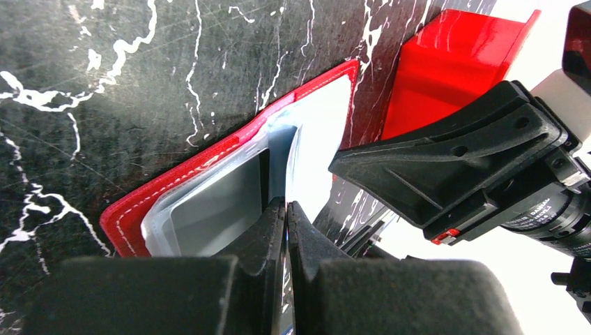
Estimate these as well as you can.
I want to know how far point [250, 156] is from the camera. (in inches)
5.5
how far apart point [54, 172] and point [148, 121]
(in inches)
1.1
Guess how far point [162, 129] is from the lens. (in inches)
4.0
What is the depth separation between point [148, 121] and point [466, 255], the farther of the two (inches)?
23.5
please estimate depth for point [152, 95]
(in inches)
3.7
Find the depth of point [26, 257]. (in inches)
3.3
